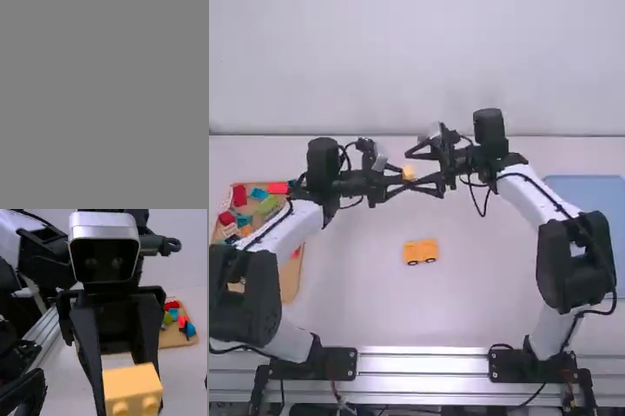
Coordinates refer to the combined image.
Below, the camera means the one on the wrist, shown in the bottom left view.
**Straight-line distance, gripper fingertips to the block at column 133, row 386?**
0.006 m

